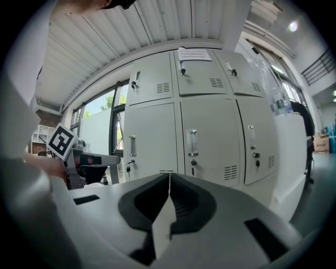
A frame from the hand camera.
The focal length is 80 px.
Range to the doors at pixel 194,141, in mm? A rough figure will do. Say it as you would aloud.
Three hundred twenty-four millimetres.
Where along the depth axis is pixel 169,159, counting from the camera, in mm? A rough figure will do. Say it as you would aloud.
Three hundred forty millimetres.
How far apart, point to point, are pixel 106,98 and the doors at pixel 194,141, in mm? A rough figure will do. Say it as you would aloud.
Two thousand one hundred fifty-seven millimetres.
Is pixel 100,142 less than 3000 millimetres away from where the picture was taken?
Yes.
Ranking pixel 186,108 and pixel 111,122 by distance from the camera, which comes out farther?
Pixel 111,122.
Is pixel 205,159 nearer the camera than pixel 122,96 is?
Yes.
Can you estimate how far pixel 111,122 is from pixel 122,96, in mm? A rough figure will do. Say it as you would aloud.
Six hundred thirty-six millimetres.
